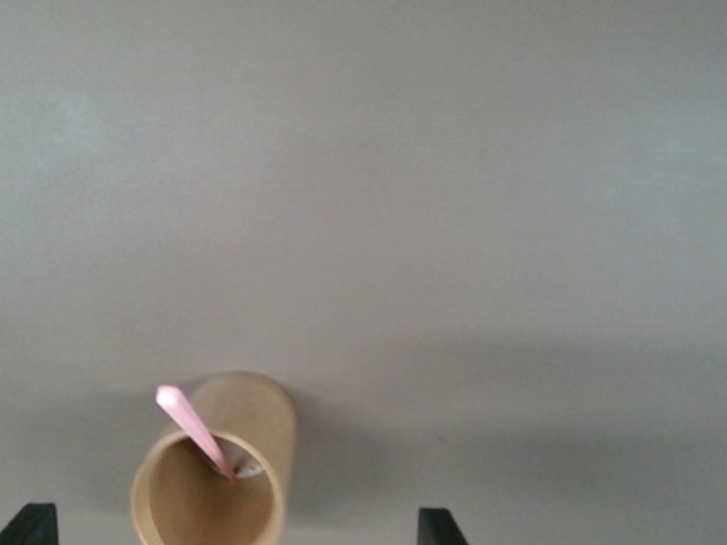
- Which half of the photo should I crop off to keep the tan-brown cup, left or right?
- Right
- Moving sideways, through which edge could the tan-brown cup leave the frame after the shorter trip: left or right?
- Left
